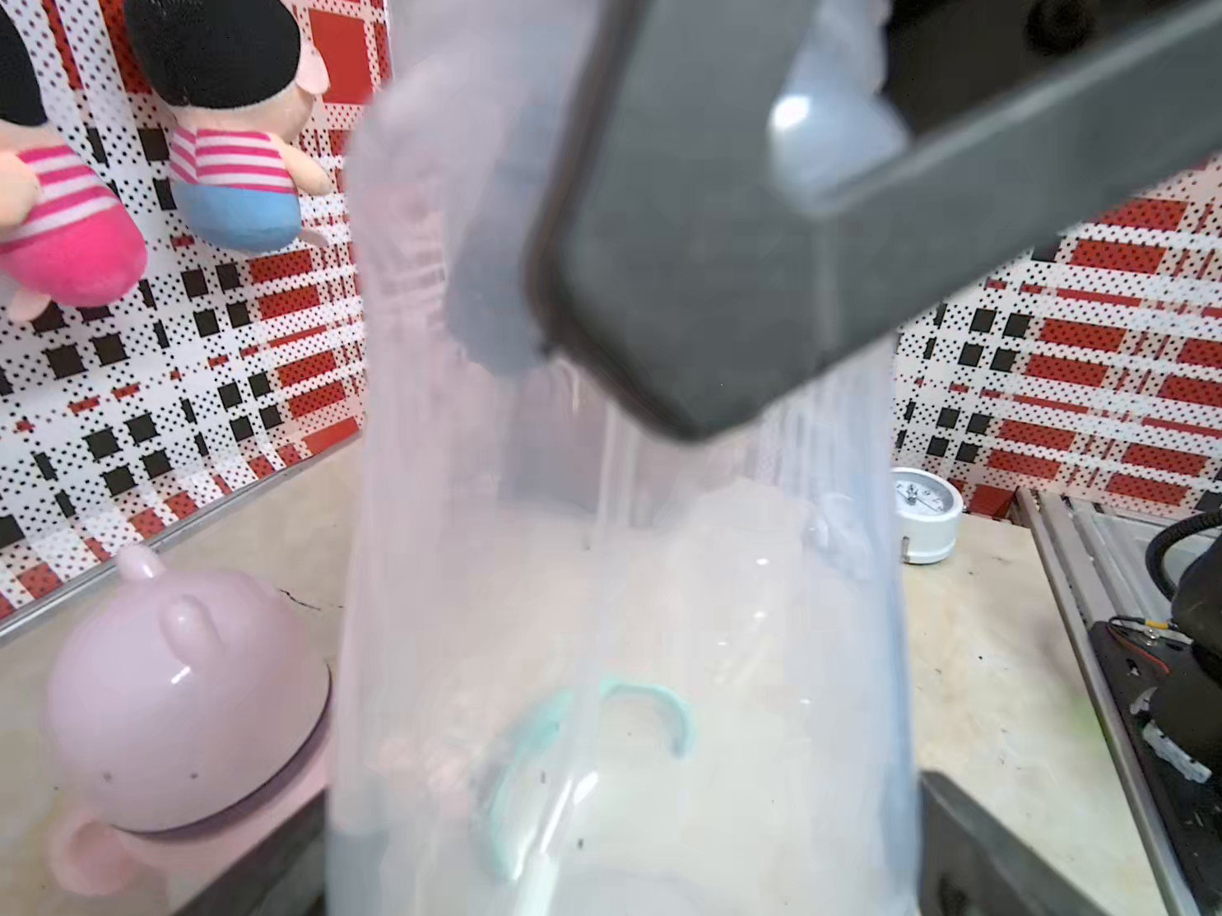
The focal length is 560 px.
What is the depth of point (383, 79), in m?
0.61
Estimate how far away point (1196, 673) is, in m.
0.31
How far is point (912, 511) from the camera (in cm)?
47.4
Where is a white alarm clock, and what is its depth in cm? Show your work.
Position in the image: (925, 495)
Edges: (925, 471), (936, 561)
Size in the image = sqrt((936 - 925)^2 + (561 - 471)^2) = 91 px
Real size: about 7.9 cm
Distance = focal length * real size / size in the image = 560 * 7.9 / 91 = 48.6 cm
